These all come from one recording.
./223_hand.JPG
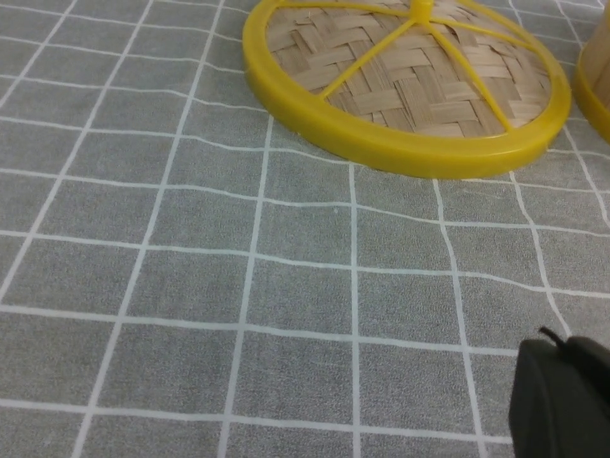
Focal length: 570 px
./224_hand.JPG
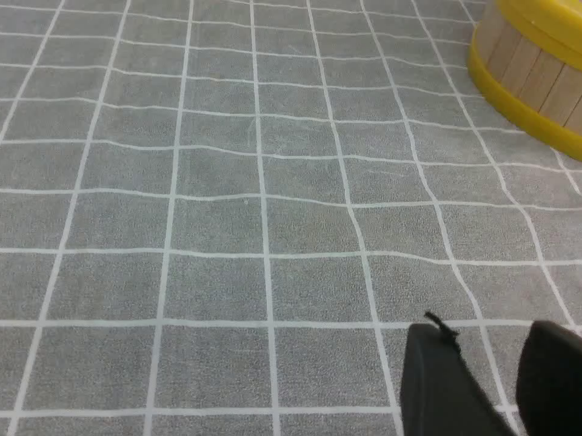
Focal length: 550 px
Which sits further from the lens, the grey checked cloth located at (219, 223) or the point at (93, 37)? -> the point at (93, 37)
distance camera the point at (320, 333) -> 24.1 cm
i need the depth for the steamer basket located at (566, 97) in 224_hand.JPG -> 35.0 cm
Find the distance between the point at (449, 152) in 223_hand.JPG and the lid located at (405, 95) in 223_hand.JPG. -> 4.5 cm
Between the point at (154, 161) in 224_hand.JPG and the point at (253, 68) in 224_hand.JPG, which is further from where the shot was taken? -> the point at (253, 68) in 224_hand.JPG
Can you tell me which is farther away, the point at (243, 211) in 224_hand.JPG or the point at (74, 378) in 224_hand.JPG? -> the point at (243, 211) in 224_hand.JPG
